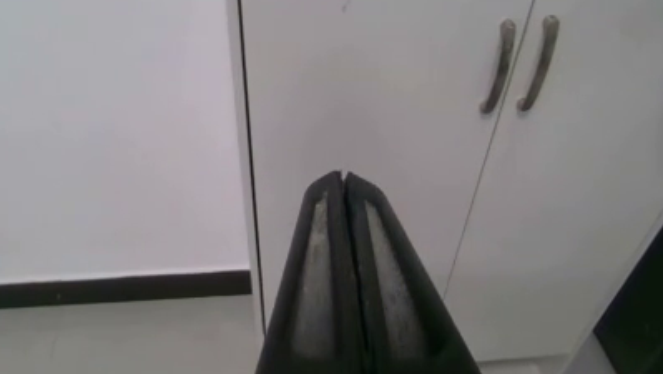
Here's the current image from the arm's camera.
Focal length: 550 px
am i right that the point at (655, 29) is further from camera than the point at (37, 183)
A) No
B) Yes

A) No

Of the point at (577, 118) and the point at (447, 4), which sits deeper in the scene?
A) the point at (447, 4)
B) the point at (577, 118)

B) the point at (577, 118)

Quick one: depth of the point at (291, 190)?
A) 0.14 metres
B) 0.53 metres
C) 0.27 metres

B) 0.53 metres

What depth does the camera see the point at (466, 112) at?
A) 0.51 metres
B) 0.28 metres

A) 0.51 metres

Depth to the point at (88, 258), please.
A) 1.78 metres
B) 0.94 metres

B) 0.94 metres

